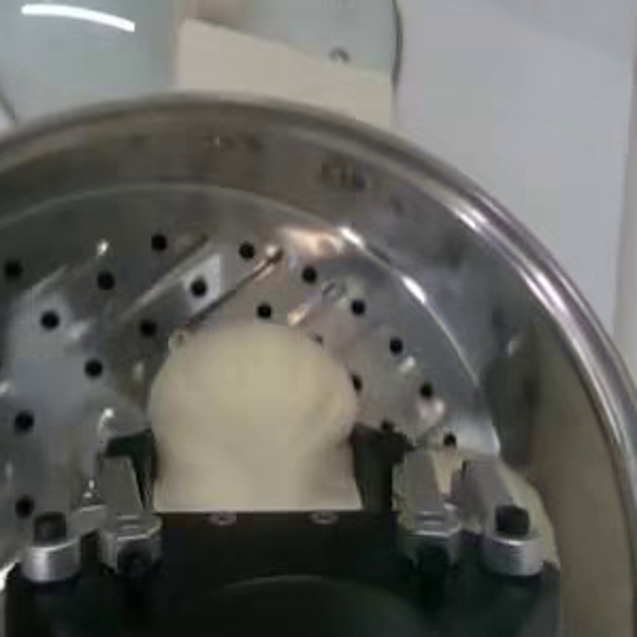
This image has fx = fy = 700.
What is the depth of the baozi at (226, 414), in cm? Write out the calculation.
Physical span: about 6.6 cm
Edges: (150, 416), (357, 412)
Apparent span = sqrt((357 - 150)^2 + (416 - 412)^2) = 207 px
Distance = focal length * physical span / apparent span = 700 * 6.6 / 207 = 22.3 cm
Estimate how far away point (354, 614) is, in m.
0.130
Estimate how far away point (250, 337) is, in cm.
23.0
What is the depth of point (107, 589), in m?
0.141
